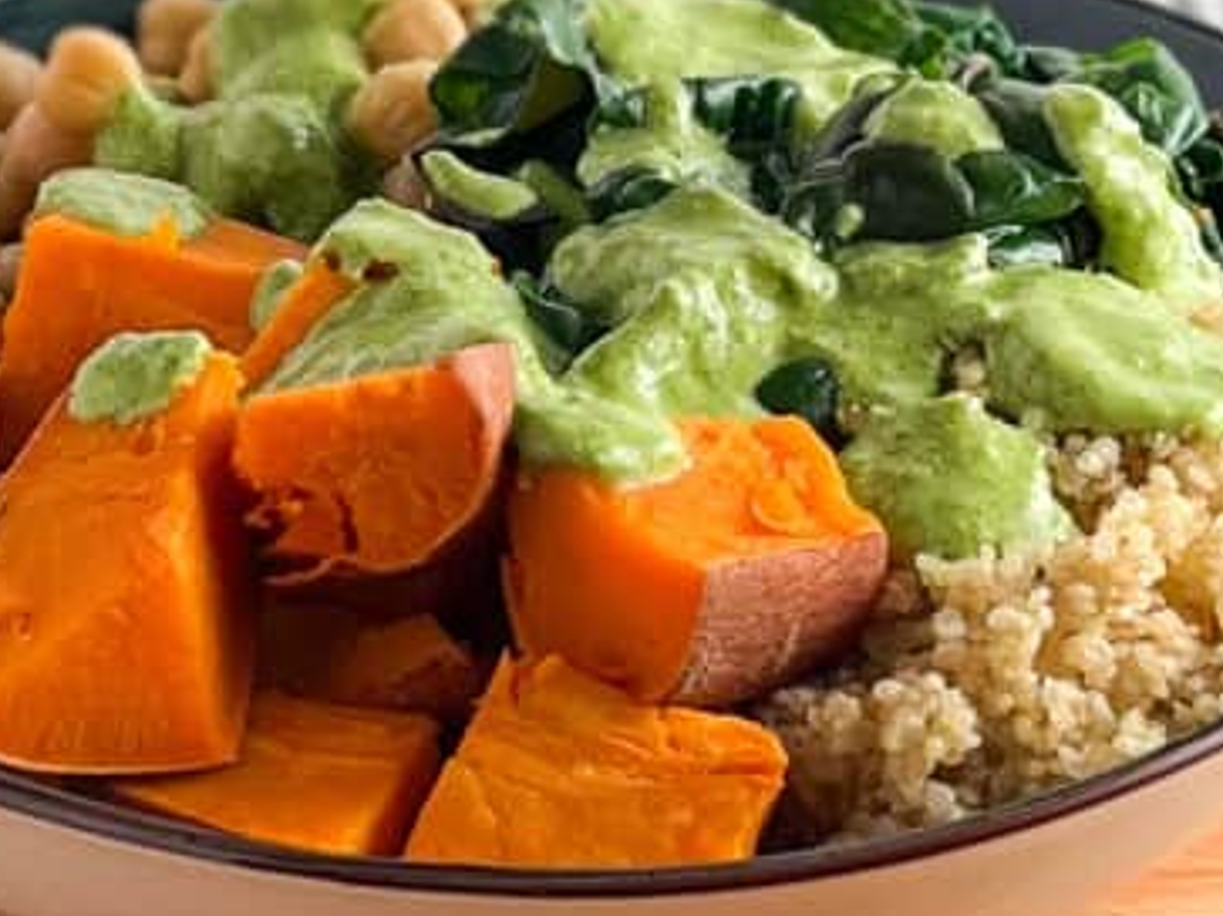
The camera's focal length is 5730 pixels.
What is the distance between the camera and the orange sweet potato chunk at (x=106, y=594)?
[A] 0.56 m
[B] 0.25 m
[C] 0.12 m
[A]
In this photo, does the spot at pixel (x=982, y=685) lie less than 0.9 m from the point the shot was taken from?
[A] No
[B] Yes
[B]
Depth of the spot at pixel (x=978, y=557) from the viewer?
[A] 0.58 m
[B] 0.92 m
[A]
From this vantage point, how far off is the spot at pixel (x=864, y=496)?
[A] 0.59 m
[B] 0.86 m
[A]
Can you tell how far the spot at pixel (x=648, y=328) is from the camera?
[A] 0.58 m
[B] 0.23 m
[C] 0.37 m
[A]
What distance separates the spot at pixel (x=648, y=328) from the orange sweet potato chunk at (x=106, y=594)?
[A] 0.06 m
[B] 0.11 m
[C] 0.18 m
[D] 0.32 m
[A]
